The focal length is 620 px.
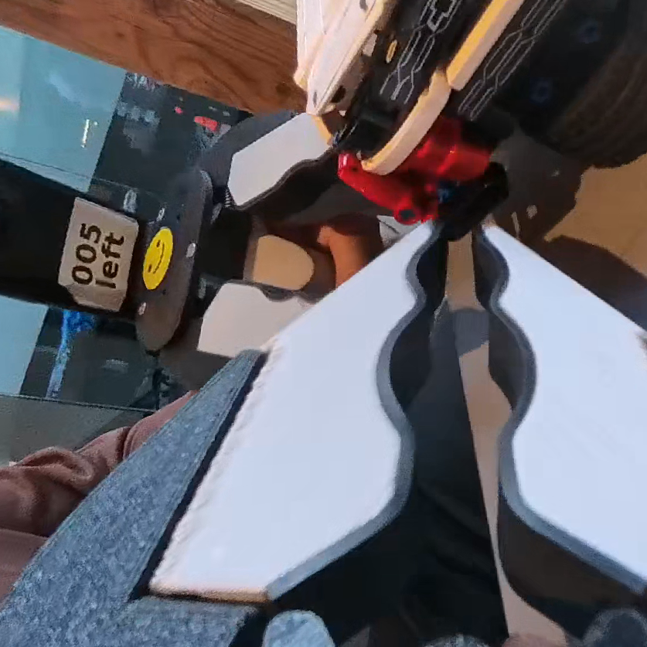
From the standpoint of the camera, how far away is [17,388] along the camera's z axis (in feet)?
11.15

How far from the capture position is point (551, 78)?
12.3 cm

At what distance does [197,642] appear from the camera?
6.4 cm

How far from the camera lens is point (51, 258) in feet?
0.84

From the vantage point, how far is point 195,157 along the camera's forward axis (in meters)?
4.29

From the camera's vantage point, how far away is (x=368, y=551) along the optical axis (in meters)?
0.07
